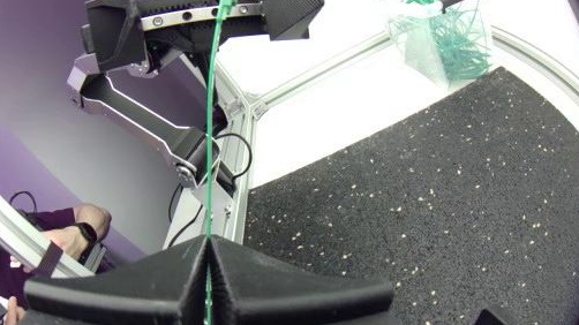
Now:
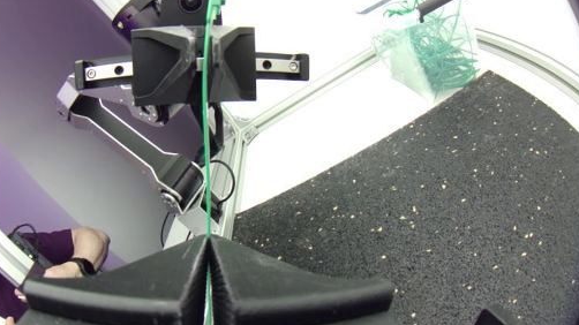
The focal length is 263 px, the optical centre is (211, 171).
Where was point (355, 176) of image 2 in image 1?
[373, 156]
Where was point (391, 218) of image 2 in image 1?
[410, 199]
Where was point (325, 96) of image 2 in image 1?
[337, 76]
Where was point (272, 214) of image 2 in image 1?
[288, 191]
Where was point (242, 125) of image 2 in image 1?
[252, 100]
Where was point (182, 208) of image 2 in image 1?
[197, 181]
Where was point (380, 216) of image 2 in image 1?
[398, 196]
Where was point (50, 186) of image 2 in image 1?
[50, 161]
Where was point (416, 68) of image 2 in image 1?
[432, 56]
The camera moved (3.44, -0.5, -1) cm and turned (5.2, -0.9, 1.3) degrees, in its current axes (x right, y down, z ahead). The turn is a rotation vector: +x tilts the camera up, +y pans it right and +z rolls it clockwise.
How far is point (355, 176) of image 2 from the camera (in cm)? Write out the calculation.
Same point in image 1: (373, 156)
Lens distortion: too large to triangulate
Estimated depth ≈ 35.4 cm
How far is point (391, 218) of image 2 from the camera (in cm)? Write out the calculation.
Same point in image 1: (410, 199)
Lens distortion: too large to triangulate
Estimated depth ≈ 25.9 cm
